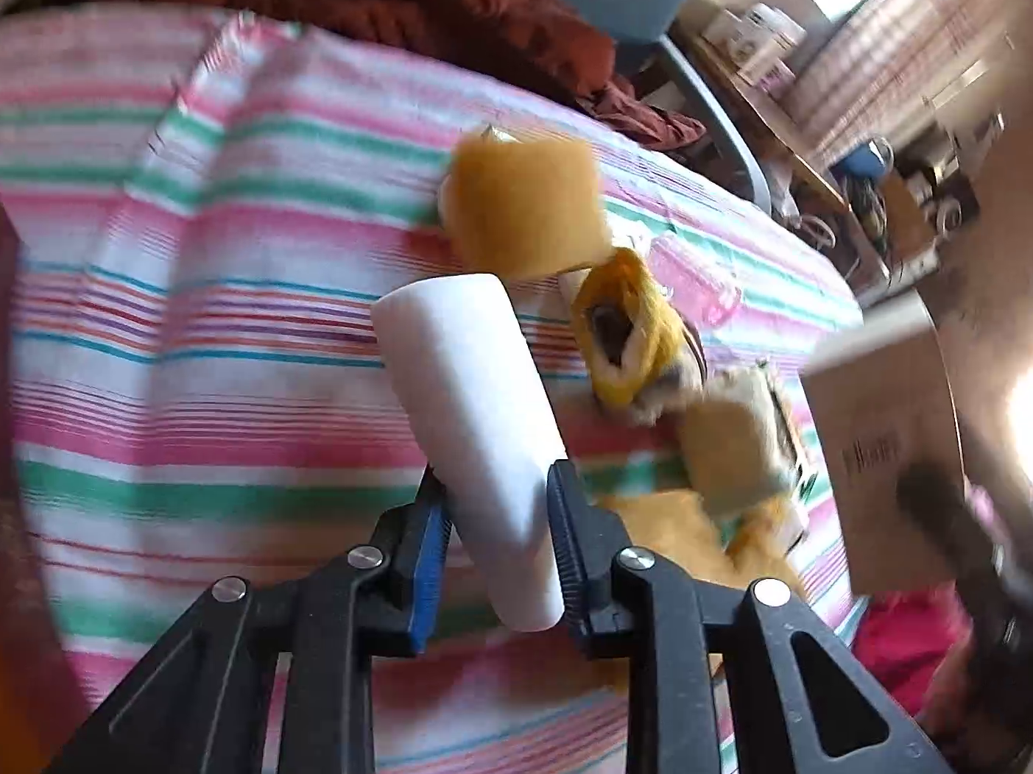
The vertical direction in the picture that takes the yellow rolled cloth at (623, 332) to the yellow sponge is up.
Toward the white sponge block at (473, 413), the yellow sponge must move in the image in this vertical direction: down.
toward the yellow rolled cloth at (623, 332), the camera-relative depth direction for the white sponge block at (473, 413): farther
